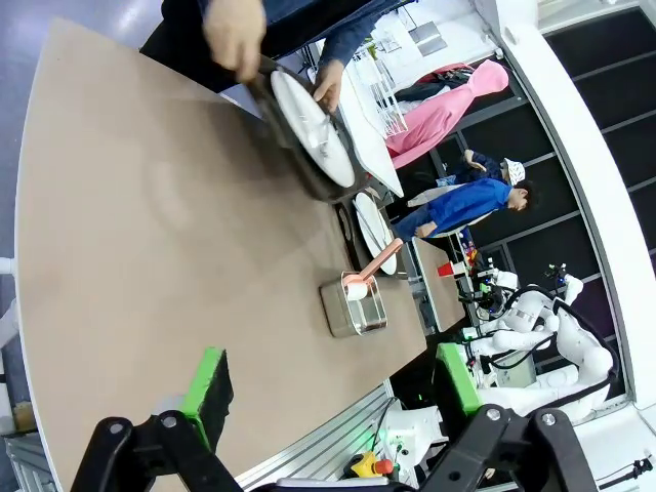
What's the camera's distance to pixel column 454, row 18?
roughly 472.0 centimetres
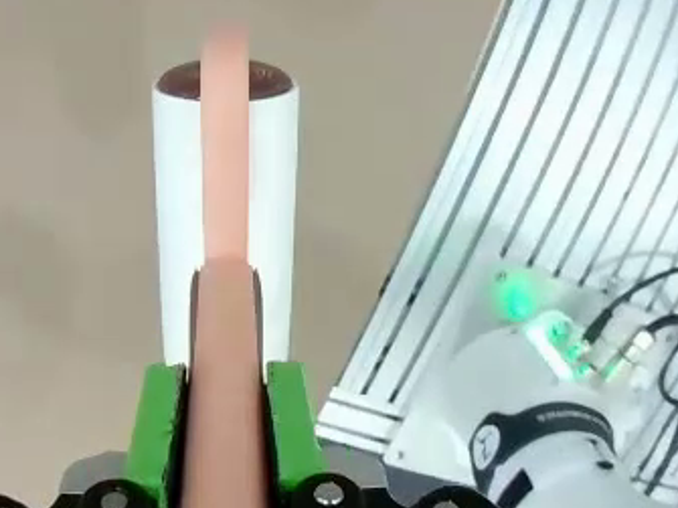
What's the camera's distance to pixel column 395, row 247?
roughly 48.1 centimetres
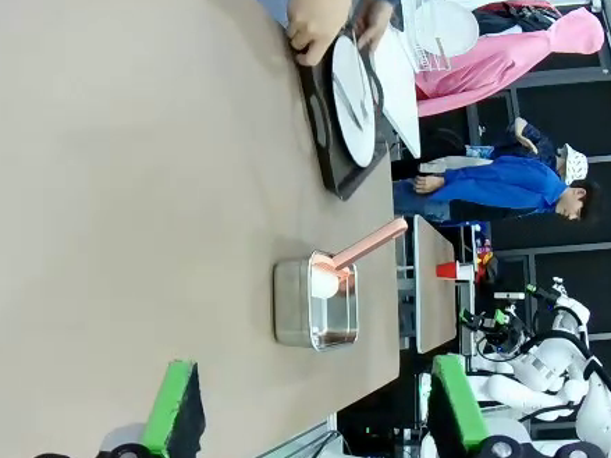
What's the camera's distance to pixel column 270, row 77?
roughly 68.1 centimetres
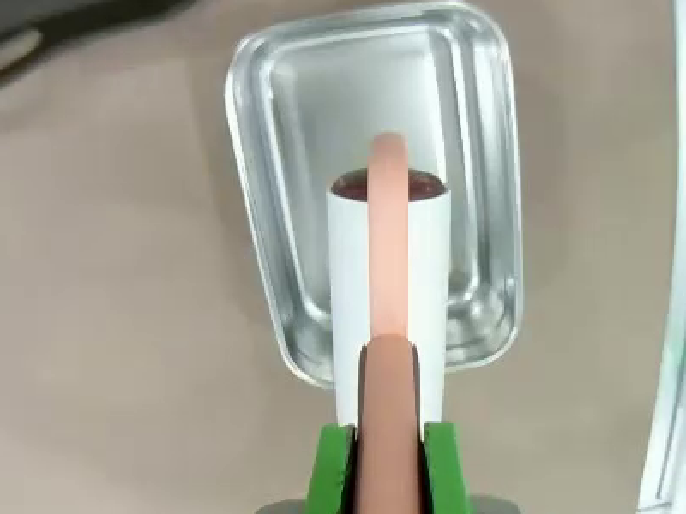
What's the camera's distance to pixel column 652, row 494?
roughly 64.1 centimetres
